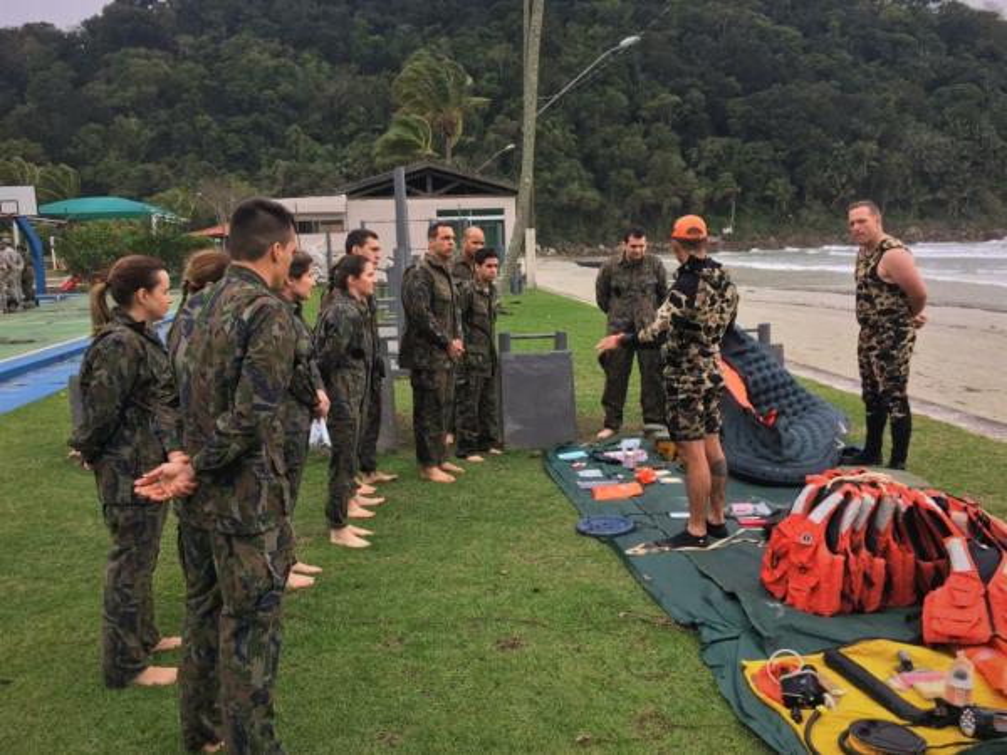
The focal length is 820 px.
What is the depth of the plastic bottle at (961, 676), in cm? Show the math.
Edge pixels: (963, 654), (956, 706)
True size ≈ 19.1 cm
Size in pixels = sqrt((963 - 956)^2 + (706 - 654)^2) = 52 px
Distance from the camera = focal length * true size / size in pixels = 820 * 19.1 / 52 = 301.2 cm
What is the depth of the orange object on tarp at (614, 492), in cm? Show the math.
Edge pixels: (591, 493), (643, 489)
True size ≈ 38.2 cm
Size in pixels = sqrt((643 - 591)^2 + (493 - 489)^2) = 52 px
Distance from the camera = focal length * true size / size in pixels = 820 * 38.2 / 52 = 602.4 cm
